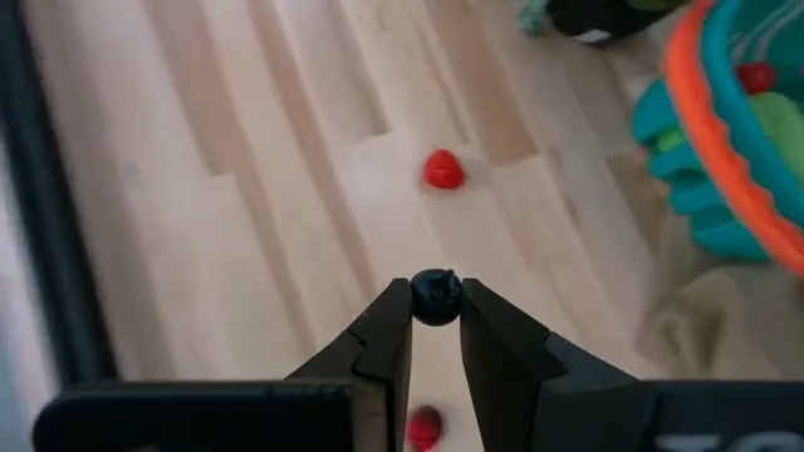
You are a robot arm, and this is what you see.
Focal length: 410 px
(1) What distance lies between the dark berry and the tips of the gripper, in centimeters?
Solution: about 0.8 cm
